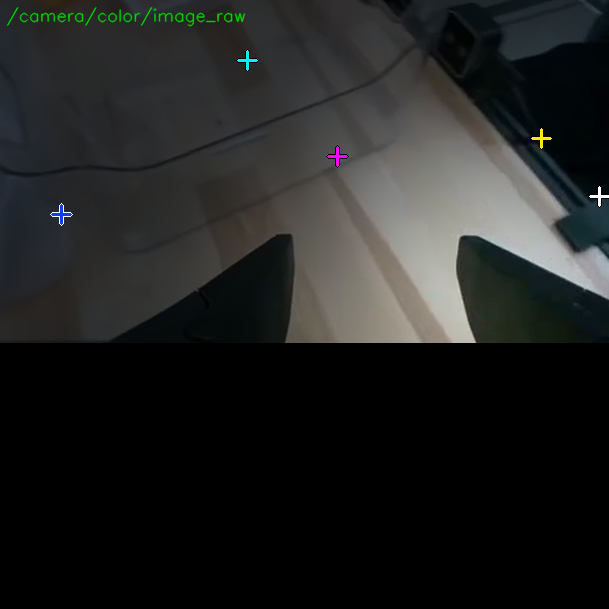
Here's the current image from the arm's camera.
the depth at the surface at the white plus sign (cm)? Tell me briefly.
Around 29 cm.
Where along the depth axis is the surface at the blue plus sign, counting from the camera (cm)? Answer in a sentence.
It's about 31 cm away.
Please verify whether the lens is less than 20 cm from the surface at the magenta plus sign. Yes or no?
No.
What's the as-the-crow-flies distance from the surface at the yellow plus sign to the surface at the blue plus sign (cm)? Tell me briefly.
roughly 35 cm
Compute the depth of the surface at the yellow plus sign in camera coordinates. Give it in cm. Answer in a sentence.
Its depth is about 32 cm.
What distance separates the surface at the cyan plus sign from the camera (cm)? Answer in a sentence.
Its depth is about 39 cm.
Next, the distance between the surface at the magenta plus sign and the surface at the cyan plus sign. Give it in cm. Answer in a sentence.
The distance is about 13 cm.
